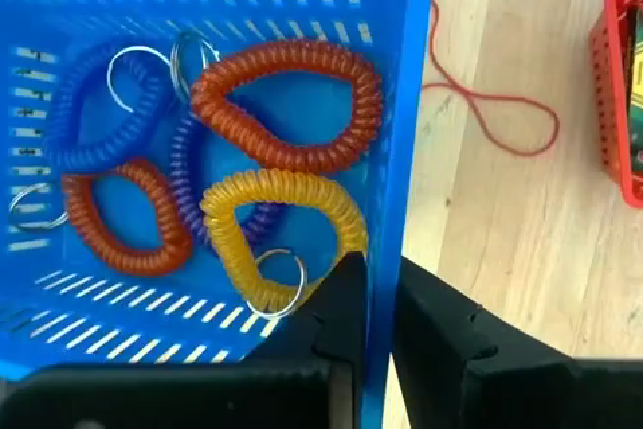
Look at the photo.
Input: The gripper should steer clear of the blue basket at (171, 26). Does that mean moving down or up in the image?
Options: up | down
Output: down
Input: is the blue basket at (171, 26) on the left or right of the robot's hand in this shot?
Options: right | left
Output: left
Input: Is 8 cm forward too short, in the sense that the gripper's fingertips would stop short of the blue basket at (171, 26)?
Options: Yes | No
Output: Yes
